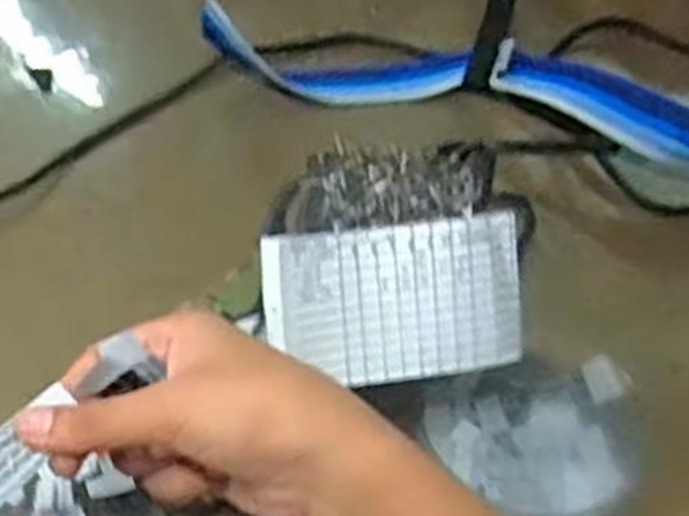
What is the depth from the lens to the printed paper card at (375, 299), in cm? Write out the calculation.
Opposite edges: (263, 319), (522, 287)
Actual size parallel to the image plane ≈ 10.2 cm
Size in the image = √((522 - 263)² + (319 - 287)²) = 261 px
Focal length ≈ 990 px
Depth = focal length · actual size / size in the image = 990 · 10.2 / 261 = 38.7 cm
